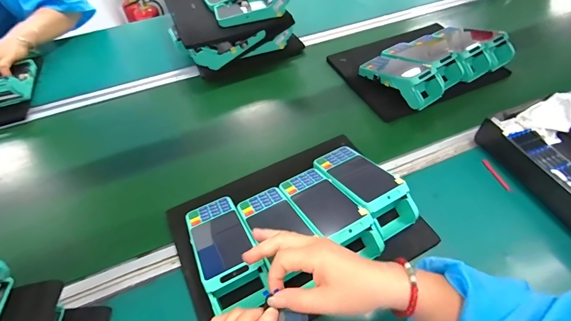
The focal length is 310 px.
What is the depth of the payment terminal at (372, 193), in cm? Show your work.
Opposite edges: (336, 149), (408, 226)
Real size ≈ 16.6 cm
Size in the image = √((408 − 336)² + (226 − 149)²) = 105 px
Depth = focal length × real size / size in the image = 310 × 16.6 / 105 = 49.0 cm
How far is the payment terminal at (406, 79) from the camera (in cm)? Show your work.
Opposite edges: (373, 58), (438, 99)
Real size ≈ 16.3 cm
Size in the image = √((438 − 373)² + (99 − 58)²) = 77 px
Depth = focal length × real size / size in the image = 310 × 16.3 / 77 = 65.6 cm
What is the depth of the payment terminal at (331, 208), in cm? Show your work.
Opposite edges: (287, 179), (380, 254)
Real size ≈ 17.6 cm
Size in the image = √((380 − 287)² + (254 − 179)²) = 119 px
Depth = focal length × real size / size in the image = 310 × 17.6 / 119 = 45.8 cm
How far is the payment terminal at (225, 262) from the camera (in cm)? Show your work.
Opposite edges: (207, 203), (250, 307)
Real size ≈ 15.6 cm
Size in the image = √((250 − 207)² + (307 − 203)²) = 113 px
Depth = focal length × real size / size in the image = 310 × 15.6 / 113 = 42.8 cm
